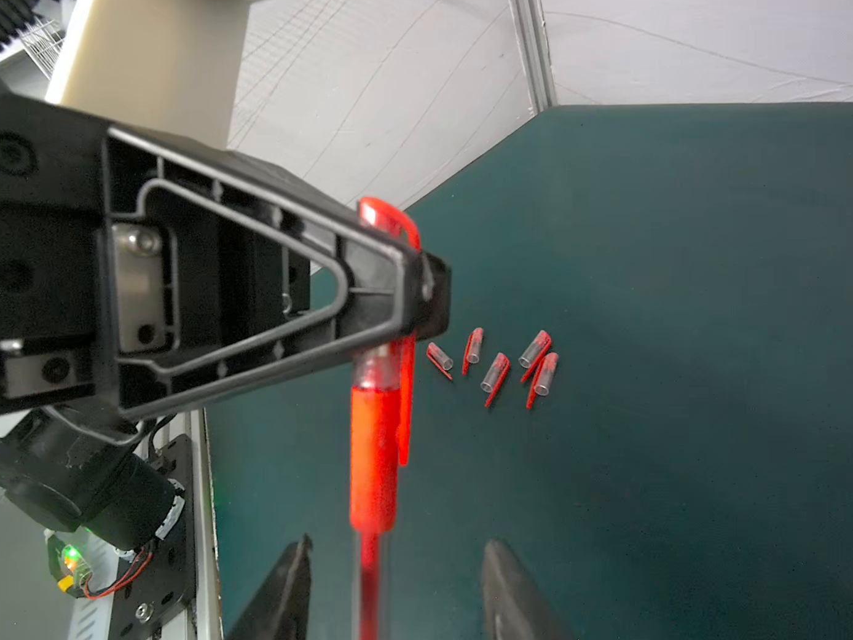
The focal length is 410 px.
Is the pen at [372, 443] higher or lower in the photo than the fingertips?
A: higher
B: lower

A: higher

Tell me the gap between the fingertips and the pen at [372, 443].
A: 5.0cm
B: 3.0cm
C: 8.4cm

B: 3.0cm

